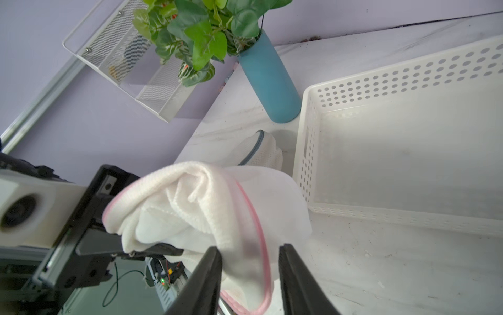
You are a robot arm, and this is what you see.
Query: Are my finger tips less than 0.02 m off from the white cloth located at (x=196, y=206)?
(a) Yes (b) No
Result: (b) No
